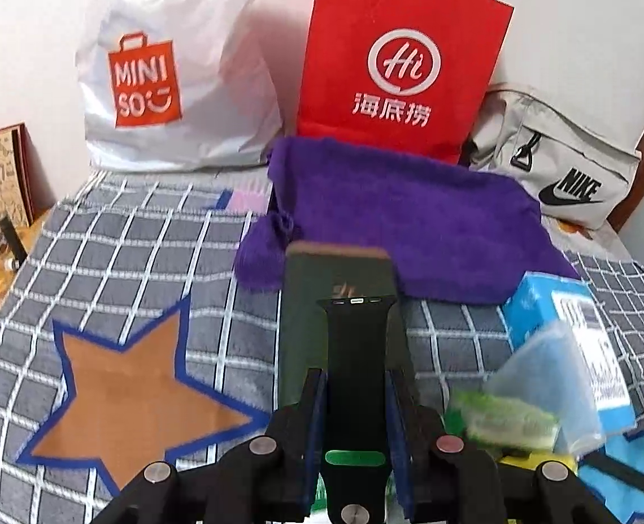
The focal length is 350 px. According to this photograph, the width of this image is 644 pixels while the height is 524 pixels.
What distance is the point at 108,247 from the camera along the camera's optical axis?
29.6 centimetres

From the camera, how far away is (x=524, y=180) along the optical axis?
17.09 inches

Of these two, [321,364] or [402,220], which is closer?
[321,364]

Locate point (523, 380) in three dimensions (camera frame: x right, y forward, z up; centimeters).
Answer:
(15.6, 22.6, -9.1)

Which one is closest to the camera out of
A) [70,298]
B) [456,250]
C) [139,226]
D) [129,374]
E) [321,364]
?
[321,364]

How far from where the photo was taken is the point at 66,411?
18.4 centimetres

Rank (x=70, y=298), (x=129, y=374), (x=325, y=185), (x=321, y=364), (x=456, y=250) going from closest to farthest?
(x=321, y=364), (x=129, y=374), (x=70, y=298), (x=456, y=250), (x=325, y=185)

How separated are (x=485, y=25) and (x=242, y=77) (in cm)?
28.1

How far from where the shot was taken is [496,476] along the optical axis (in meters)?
0.055

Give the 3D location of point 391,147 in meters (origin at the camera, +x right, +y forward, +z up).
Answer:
(0.089, 0.432, 0.151)

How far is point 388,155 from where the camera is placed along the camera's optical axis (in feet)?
1.383

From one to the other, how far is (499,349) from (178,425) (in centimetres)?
27.2

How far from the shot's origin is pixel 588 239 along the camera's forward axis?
1.498 feet

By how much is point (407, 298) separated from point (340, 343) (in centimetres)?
20.4

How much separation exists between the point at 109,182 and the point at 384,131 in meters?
0.344

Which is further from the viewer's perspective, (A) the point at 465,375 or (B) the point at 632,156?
(B) the point at 632,156

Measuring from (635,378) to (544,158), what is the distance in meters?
0.324

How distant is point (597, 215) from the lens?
17.88 inches

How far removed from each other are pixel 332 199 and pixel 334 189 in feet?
0.071

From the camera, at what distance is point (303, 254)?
0.793ft

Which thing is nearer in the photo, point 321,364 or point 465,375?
point 321,364

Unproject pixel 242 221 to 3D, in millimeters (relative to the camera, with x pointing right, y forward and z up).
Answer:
(-80, 343, 41)

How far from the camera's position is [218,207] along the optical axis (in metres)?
0.354
